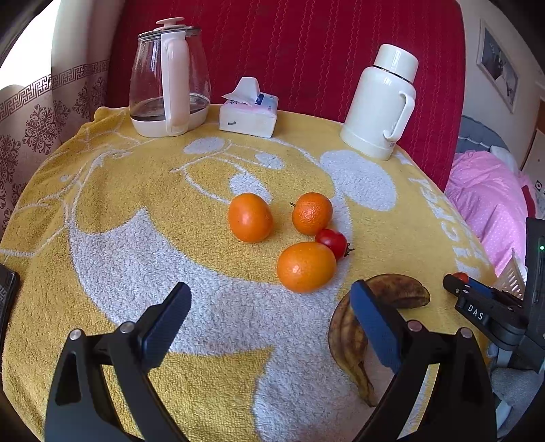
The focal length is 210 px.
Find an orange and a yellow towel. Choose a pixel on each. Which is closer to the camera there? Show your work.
Orange: pixel (305, 266), depth ≈ 13.6 cm
Yellow towel: pixel (122, 215), depth ≈ 16.8 cm
Depths: 13.6 < 16.8
Closer: orange
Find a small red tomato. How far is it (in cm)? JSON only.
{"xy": [328, 237], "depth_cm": 16.8}
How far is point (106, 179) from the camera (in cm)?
18.9
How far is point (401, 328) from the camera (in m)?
0.065
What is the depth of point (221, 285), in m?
0.145
